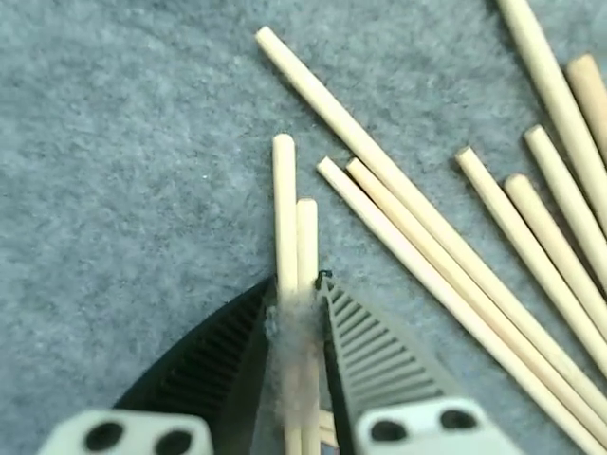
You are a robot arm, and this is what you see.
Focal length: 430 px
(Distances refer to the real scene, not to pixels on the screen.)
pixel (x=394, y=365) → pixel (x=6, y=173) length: 11.6 cm.
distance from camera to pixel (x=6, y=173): 12.1 cm.
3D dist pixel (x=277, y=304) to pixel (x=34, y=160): 7.8 cm.
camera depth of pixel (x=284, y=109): 11.2 cm.
